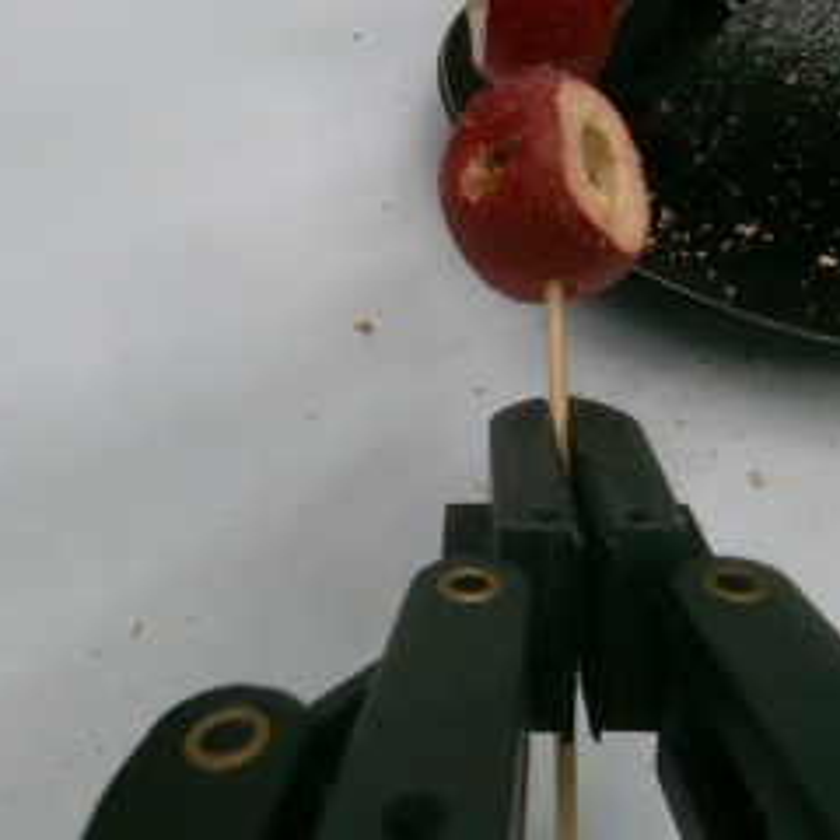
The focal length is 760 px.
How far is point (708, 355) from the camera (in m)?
0.19
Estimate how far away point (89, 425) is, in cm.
15.5
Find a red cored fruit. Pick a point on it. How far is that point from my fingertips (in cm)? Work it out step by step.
Where the fingertips would meet: at (545, 470), depth ≈ 11.4 cm
Red cored fruit: at (544, 194), depth ≈ 8.6 cm
Ahead = object depth - fingertip depth = 8.6 - 11.4 = -2.8 cm
Right of the fingertips ≈ -0.2 cm
Down from the fingertips ≈ -3.3 cm
Straight-line distance = √(ahead² + right² + down²) = √((-2.8)² + (-0.2)² + (-3.3)²) = 4.3 cm
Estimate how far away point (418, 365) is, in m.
0.18
